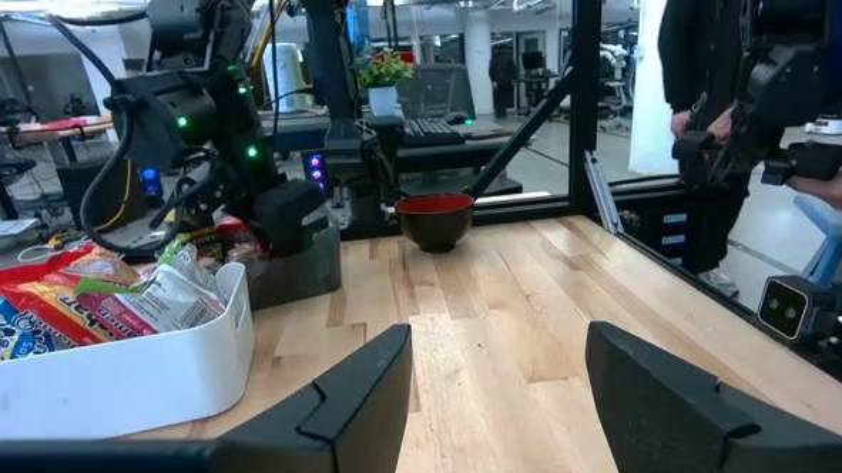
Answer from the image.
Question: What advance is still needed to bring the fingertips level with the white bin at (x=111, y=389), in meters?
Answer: 0.179

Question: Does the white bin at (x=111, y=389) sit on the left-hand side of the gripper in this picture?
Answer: yes

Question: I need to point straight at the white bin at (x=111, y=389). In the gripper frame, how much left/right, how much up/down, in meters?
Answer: left 0.261 / down 0.144

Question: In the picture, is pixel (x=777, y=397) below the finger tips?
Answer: yes

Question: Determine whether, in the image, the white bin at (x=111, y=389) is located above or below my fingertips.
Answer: below

